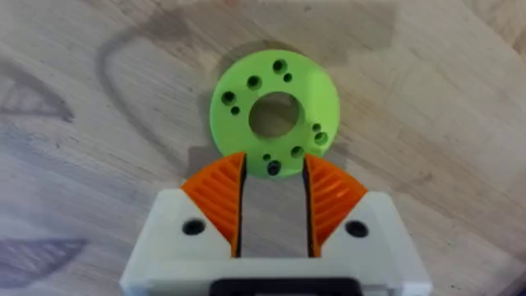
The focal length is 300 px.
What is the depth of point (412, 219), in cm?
27.0
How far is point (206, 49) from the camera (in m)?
0.198
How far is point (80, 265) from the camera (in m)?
0.238
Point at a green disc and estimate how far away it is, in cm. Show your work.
Position in the image: (271, 71)
Edge pixels: (210, 113), (339, 113)
Span in pixels = 339 − 210 = 129 px
True span ≈ 8.6 cm
Depth = focal length × true span ÷ span in pixels = 300 × 8.6 ÷ 129 = 20.0 cm
